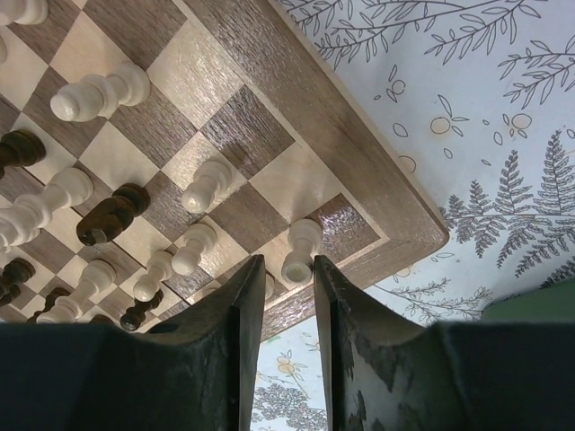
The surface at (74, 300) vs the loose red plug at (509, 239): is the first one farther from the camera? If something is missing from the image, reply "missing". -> missing
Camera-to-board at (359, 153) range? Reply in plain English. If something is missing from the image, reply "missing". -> 14.7 centimeters or so.
